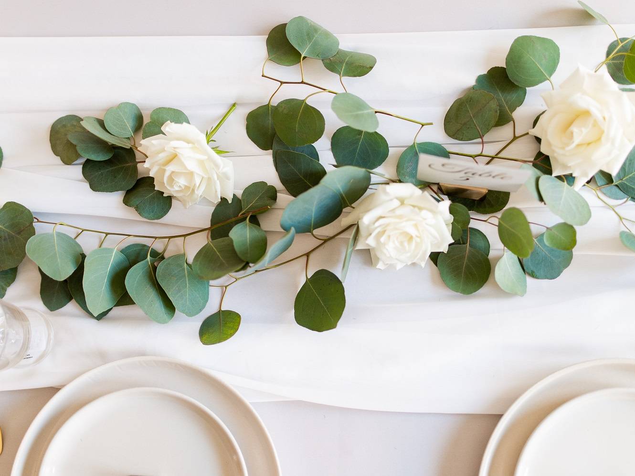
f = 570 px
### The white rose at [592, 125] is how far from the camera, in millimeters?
530

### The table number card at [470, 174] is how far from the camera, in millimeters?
530

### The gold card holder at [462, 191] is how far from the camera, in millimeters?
599

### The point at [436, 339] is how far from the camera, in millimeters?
641

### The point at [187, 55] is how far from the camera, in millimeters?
647

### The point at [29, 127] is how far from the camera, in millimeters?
657

